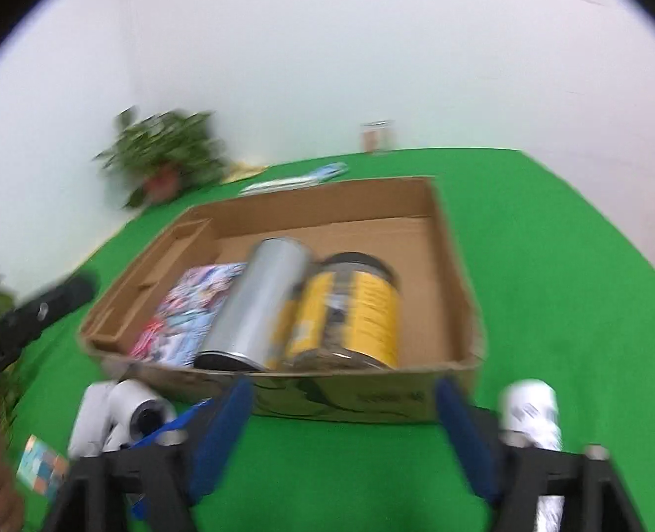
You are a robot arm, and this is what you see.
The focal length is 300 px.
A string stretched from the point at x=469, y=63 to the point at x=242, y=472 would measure 107 centimeters.
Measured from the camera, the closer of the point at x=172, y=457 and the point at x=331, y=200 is the point at x=172, y=457.
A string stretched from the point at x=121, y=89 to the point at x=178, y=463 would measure 126 centimeters.
